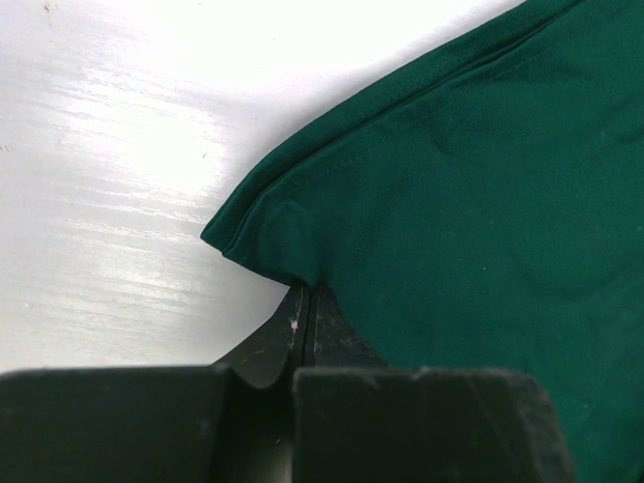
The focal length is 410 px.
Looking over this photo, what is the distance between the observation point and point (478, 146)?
0.145 m

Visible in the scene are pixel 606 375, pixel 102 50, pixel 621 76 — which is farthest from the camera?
pixel 606 375

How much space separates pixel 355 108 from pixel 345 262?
2.12 inches

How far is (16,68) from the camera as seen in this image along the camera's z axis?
0.123 metres

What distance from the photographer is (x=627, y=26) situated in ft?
0.464

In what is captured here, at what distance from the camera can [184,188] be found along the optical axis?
13.7 centimetres

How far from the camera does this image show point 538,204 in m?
0.154

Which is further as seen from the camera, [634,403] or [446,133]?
[634,403]

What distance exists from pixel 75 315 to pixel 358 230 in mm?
104

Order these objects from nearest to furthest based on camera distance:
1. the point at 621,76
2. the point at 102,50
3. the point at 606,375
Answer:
1. the point at 102,50
2. the point at 621,76
3. the point at 606,375

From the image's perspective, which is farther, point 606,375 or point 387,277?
point 606,375

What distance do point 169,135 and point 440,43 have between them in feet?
0.314

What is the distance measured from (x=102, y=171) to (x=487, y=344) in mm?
158

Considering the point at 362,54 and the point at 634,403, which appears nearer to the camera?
the point at 362,54

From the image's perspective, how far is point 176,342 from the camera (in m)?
0.148

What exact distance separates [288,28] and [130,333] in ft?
0.386

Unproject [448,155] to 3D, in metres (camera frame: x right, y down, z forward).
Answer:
(0.046, -0.031, 0.145)

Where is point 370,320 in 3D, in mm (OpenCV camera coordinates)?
(19, 30, 155)

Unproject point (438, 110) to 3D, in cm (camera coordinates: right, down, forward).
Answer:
(4.0, -4.5, 14.0)

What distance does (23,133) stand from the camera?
127mm

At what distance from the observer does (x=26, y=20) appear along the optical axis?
0.120m

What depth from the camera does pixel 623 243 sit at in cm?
16.2

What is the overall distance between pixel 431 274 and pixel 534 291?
46mm
